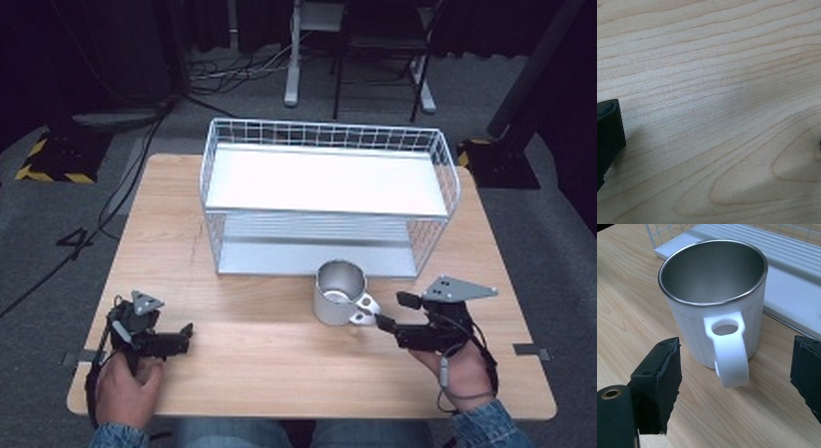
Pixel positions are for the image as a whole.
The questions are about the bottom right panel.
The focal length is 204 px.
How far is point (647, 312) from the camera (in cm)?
28.5
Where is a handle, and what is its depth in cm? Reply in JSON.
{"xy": [729, 346], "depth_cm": 12.7}
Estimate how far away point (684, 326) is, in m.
0.163
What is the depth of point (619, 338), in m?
0.261
